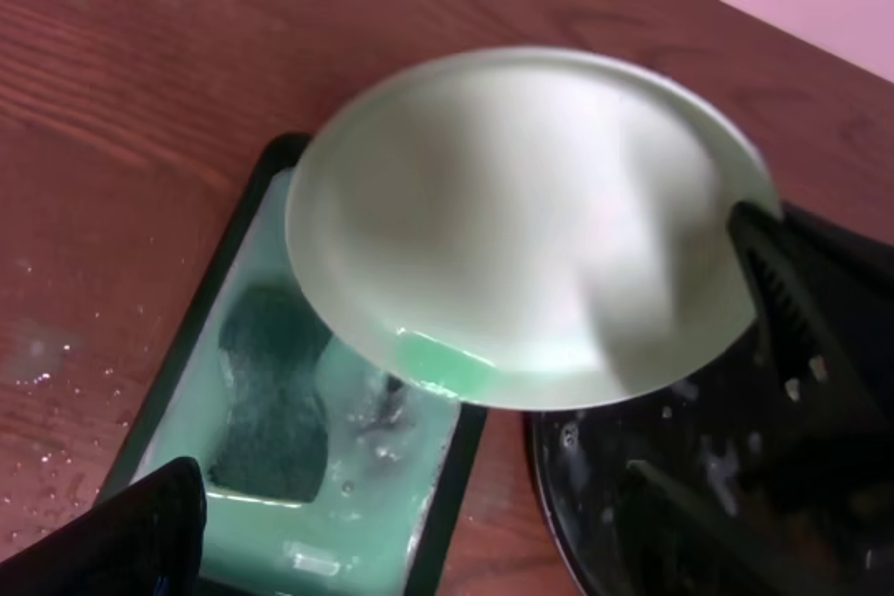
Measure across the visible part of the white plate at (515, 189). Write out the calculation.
Actual size ≈ 14.1 cm
Edges: (488, 404), (567, 51)
Size in pixels = √((567 - 488)² + (404 - 51)²) = 362 px
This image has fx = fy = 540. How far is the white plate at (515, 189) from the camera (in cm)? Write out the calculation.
Depth = focal length × actual size / size in pixels = 540 × 14.1 / 362 = 21.0 cm
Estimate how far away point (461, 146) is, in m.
0.191
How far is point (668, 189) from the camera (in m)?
0.193
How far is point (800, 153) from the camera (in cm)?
51.7
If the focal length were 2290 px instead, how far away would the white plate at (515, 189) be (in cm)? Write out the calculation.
Depth = focal length × actual size / size in pixels = 2290 × 14.1 / 362 = 89.2 cm
